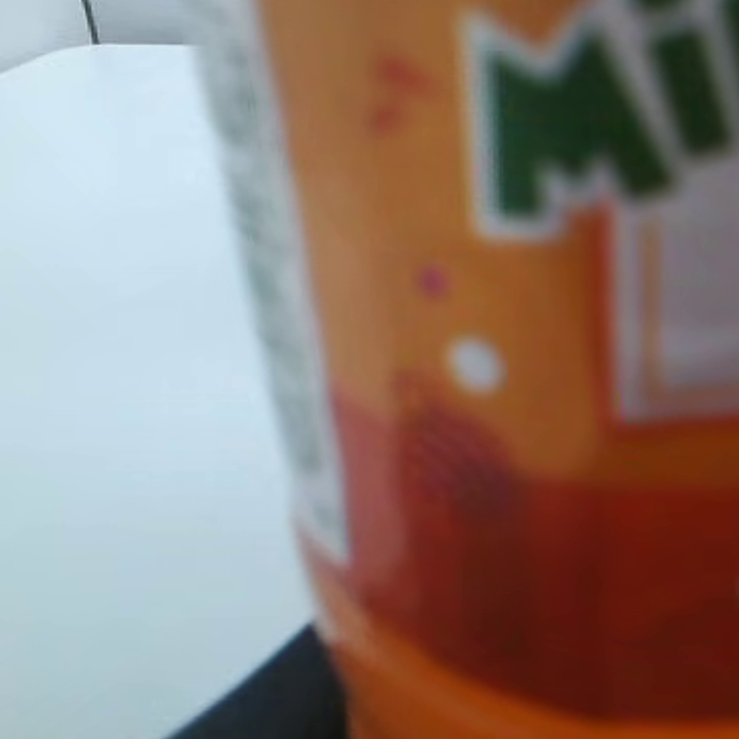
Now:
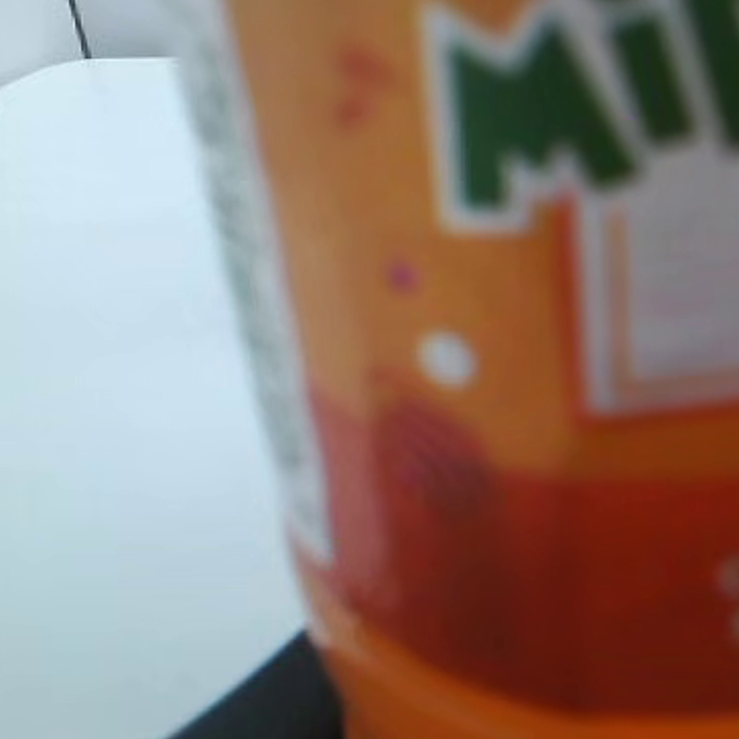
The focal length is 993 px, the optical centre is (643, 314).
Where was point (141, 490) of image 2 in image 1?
[151, 484]
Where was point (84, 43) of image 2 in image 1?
[93, 28]
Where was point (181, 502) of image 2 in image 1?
[191, 497]
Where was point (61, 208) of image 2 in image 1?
[71, 196]
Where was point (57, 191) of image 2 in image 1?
[67, 180]
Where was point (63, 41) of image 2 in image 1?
[71, 26]
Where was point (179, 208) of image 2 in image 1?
[189, 199]
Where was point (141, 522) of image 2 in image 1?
[151, 517]
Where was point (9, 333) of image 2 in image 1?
[19, 323]
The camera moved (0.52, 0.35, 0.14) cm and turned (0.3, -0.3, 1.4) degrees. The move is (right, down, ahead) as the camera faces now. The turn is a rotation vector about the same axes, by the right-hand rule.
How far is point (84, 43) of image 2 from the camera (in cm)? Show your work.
In image 1: (93, 28)
Lens distortion: small
Corrected for the turn = (93, 28) rotated by (-0.3, 0.3, -1.4) degrees = (94, 48)
Disparity in x = 94 - 84 = 10 px
Pixels from centre = 94 - 643 = -549 px
Depth = (focal length * move right - pixels from centre * move ahead) / disparity = (993 * 0.52 - (-549) * 0.14) / 10 = (516.36 - (-76.86)) / 10 = 593.22 / 10 = 59.3 cm
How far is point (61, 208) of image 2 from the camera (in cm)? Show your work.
In image 1: (71, 196)
Lens distortion: small
Corrected for the turn = (71, 196) rotated by (-0.3, 0.3, -1.4) degrees = (76, 216)
Disparity in x = 76 - 61 = 15 px
Pixels from centre = 76 - 643 = -567 px
Depth = (focal length * move right - pixels from centre * move ahead) / disparity = (993 * 0.52 - (-567) * 0.14) / 15 = (516.36 - (-79.38)) / 15 = 595.74 / 15 = 39.7 cm
